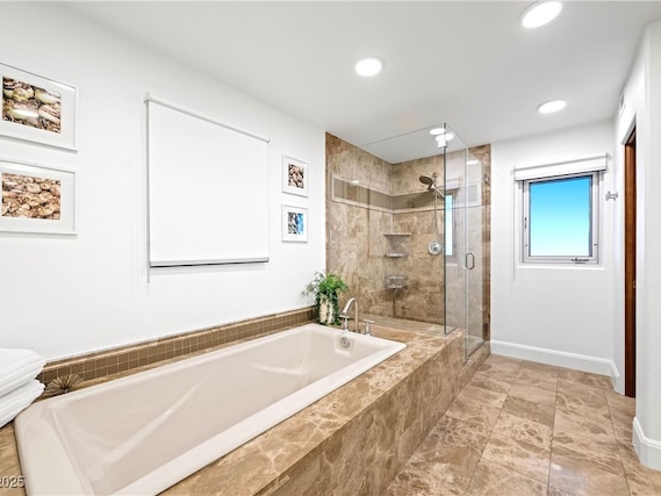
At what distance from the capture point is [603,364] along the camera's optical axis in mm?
2743

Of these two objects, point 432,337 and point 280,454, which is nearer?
point 280,454

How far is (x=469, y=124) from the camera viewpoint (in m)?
2.81

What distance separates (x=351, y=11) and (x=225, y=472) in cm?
198

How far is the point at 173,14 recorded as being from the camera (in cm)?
149

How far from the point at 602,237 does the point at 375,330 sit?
232 centimetres

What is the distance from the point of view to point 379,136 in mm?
3106

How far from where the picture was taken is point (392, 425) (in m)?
1.49

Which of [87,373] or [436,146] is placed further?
[436,146]

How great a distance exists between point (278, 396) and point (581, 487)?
5.74 feet

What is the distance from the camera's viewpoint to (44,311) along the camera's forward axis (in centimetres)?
138

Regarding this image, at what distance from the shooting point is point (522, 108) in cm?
247

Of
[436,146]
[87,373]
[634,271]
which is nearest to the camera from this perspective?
[87,373]

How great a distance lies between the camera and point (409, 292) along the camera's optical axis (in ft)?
10.4

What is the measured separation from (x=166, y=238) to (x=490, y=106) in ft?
8.71

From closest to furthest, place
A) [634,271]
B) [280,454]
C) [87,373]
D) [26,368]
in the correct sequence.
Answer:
[280,454], [26,368], [87,373], [634,271]

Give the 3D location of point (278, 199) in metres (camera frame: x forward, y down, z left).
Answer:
(2.50, -0.41, 0.44)

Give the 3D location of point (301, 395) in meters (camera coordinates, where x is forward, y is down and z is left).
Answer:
(1.35, 0.67, 0.13)

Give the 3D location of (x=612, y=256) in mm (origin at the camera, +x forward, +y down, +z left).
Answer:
(2686, 74, -2579)

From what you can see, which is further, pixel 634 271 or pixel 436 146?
pixel 436 146

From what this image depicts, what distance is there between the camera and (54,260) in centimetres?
141

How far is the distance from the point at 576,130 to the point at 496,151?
69cm

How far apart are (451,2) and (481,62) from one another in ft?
1.91
